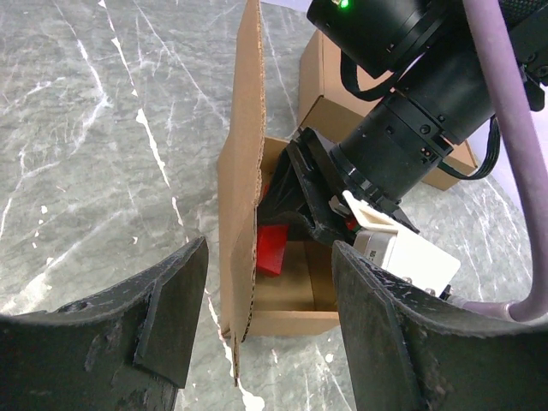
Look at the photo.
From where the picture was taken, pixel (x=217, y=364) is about 0.25 meters away.
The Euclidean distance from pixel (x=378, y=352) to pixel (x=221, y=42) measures 0.49 meters.
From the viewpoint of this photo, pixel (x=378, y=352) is 0.09 meters away.
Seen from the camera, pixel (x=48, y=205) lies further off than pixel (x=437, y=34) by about 0.07 meters.
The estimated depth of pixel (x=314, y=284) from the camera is 0.32 meters.
